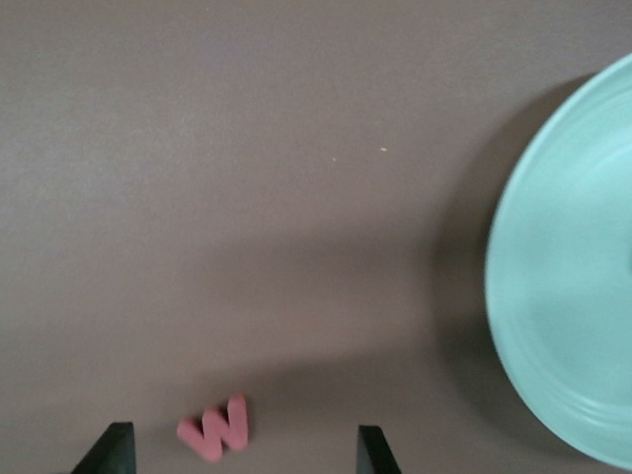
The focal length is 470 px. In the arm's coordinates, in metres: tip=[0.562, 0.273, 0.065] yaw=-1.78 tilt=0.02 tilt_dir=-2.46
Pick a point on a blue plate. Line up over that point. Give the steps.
Blue plate: pixel (573, 304)
Going straight down, the gripper lands at: (255, 374)
Offset right in the image ≈ 0.154 m
Offset up in the image ≈ 0.035 m
Image right, in the arm's axes = (cos(yaw), sin(yaw)) = (cos(-1.78), sin(-1.78)) = (-0.208, -0.978)
Image up, in the arm's axes = (-sin(yaw), cos(yaw)) = (0.978, -0.208)
Move = offset right * image right + offset up * image up = 0.154 * (-0.208, -0.978) + 0.035 * (0.978, -0.208) = (0.002, -0.158) m
New position = tip + move = (0.562, 0.273) + (0.002, -0.158) = (0.564, 0.115) m
Length of the move = sqrt(0.002^2 + (-0.158)^2) = 0.158 m
Lined up already (within 0.02 m)? 0.158 >= 0.02, so no
